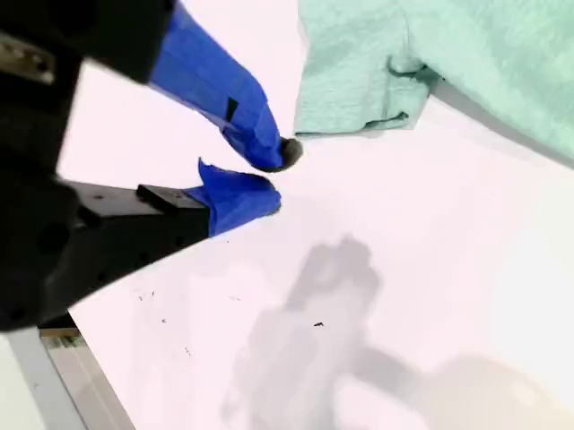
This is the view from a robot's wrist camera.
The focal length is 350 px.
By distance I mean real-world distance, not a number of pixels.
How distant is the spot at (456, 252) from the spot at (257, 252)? Somewhere around 4 inches.
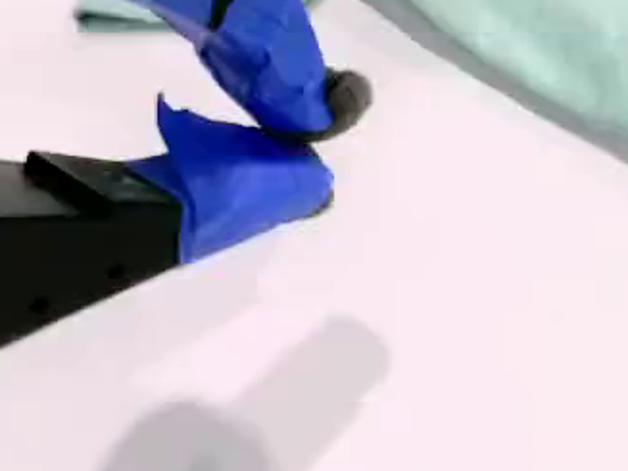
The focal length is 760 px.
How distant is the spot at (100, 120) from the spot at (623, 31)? Somewhere around 5 inches.
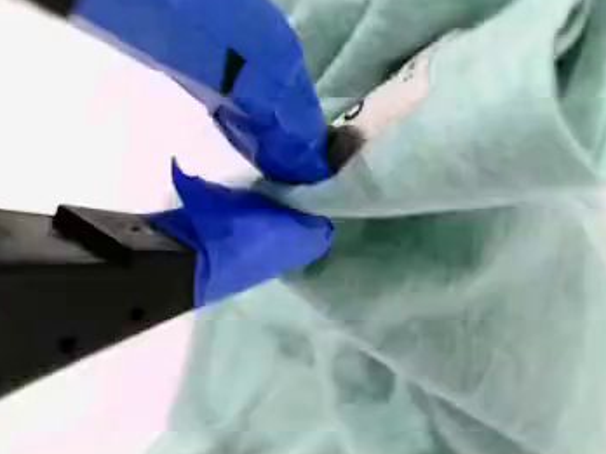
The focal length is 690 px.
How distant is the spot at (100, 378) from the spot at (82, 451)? Somewhere around 1 inch.
